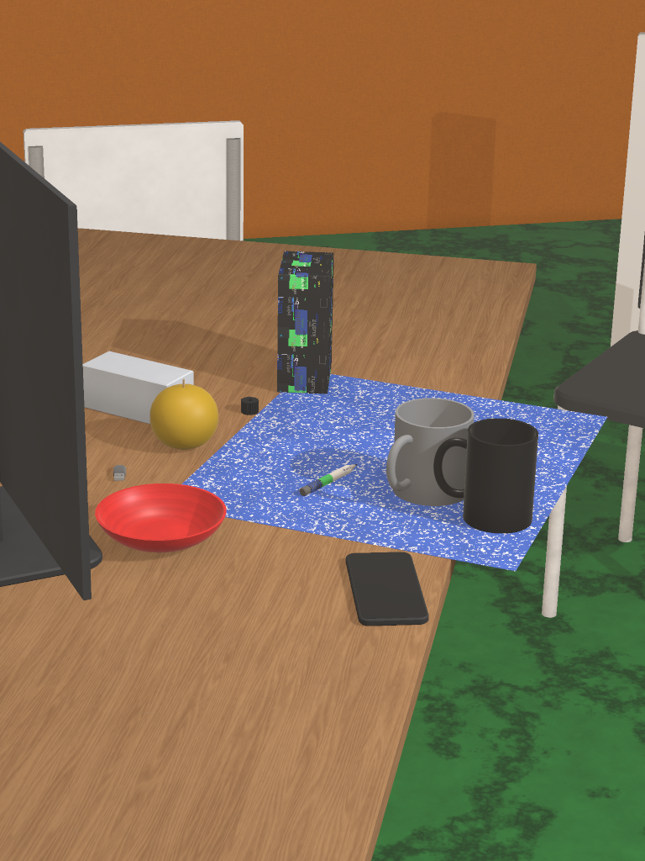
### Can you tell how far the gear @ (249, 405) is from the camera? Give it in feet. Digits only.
7.3

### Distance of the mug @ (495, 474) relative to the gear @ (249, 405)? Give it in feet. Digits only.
1.4

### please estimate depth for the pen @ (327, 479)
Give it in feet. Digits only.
6.7

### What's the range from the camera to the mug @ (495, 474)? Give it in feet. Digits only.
6.3

